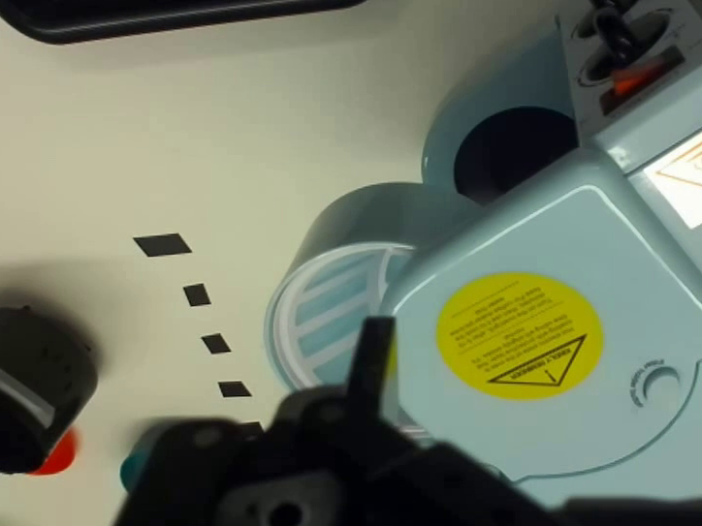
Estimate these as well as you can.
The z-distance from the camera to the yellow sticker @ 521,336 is 10.9 inches.
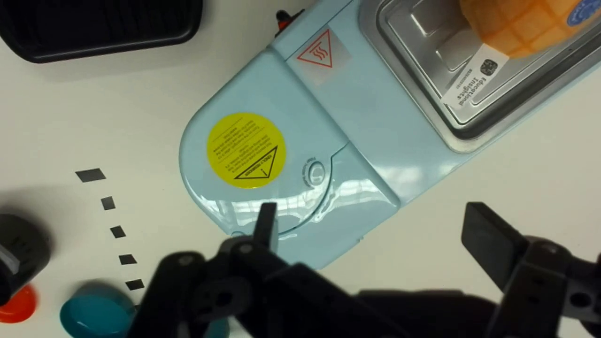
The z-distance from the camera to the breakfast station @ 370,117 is 11.1 inches.
